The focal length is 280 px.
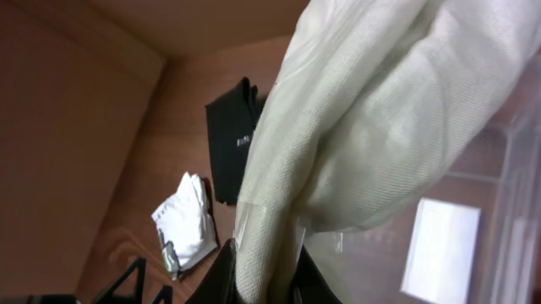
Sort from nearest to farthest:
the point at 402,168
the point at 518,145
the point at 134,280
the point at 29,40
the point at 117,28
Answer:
the point at 402,168, the point at 518,145, the point at 134,280, the point at 29,40, the point at 117,28

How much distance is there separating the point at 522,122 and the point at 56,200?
3.287 ft

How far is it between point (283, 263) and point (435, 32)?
0.09 metres

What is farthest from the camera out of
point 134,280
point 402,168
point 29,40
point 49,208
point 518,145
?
point 49,208

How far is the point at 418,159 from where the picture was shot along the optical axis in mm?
83

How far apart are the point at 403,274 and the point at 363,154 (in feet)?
1.14

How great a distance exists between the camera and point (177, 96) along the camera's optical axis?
0.81 metres

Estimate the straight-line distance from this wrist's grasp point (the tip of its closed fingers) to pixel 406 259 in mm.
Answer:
338

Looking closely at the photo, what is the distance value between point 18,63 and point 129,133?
12.24 inches

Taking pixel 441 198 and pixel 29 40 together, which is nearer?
pixel 441 198

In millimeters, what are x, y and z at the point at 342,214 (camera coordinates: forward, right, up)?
(85, 23, -20)

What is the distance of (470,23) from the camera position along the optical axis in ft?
0.30

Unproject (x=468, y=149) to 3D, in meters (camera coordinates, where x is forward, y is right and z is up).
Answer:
(0.360, 0.266, 0.002)

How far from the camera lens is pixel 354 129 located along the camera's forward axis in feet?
0.28

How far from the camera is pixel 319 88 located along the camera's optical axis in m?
0.08

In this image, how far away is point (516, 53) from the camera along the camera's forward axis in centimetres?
8.9

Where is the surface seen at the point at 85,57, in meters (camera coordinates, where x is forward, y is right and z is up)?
(0.757, -0.508, 0.262)

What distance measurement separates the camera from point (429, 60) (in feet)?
0.29

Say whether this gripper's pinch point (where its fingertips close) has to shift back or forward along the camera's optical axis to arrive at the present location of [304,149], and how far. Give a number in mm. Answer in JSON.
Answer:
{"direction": "back", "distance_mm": 21}

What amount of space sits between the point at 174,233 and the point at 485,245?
20.82 inches

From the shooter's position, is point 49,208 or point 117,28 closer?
point 49,208

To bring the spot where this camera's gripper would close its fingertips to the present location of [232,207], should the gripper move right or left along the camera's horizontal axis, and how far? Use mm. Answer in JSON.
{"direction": "left", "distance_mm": 73}

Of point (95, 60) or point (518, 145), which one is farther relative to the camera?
point (95, 60)

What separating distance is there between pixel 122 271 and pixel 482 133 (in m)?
0.81

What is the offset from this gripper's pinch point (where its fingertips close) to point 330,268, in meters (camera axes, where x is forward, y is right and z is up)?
(0.311, 0.092, -0.139)

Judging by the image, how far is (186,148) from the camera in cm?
70.8

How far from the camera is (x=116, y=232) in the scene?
768mm
